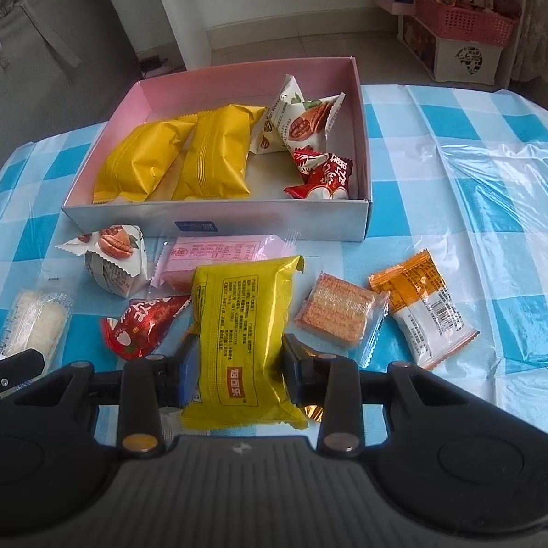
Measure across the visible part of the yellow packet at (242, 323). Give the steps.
True size ≈ 6.9 cm
Endpoints: (241, 262), (244, 426)
Apparent size = √((244 − 241)² + (426 − 262)²) = 164 px
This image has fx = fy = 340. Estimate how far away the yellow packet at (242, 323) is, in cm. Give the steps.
Distance = focal length × true size ÷ apparent size = 340 × 6.9 ÷ 164 = 14.3 cm
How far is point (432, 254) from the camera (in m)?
0.222
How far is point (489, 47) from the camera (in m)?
0.641
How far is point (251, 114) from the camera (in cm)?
27.6
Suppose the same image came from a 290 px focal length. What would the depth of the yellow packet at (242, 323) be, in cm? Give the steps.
Distance = focal length × true size ÷ apparent size = 290 × 6.9 ÷ 164 = 12.2 cm
